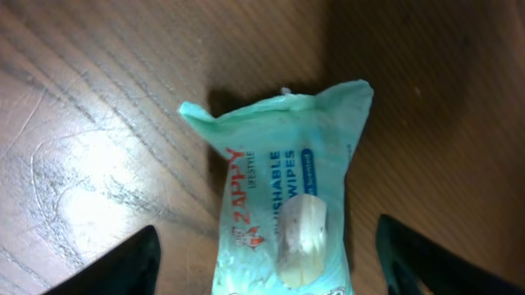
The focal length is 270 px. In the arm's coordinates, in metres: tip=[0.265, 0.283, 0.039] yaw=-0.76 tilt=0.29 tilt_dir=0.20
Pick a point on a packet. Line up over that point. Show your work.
Packet: at (285, 139)
Where the gripper would land: (255, 229)
Error right in the image ≈ 0.012 m
Error up in the image ≈ 0.035 m
Image right, in the arm's axes = (cos(yaw), sin(yaw)) = (cos(-0.76), sin(-0.76)) = (0.725, -0.689)
Image up, in the arm's axes = (-sin(yaw), cos(yaw)) = (0.689, 0.725)
Move = error right × image right + error up × image up = 0.012 × (0.725, -0.689) + 0.035 × (0.689, 0.725) = (0.033, 0.017) m
Target = tip + move = (0.265, 0.283) + (0.033, 0.017) = (0.298, 0.300) m
Length of the move = √(0.033² + 0.017²) = 0.037 m
Lined up to begin with (within 0.02 m)? 0.037 ≥ 0.02, so no
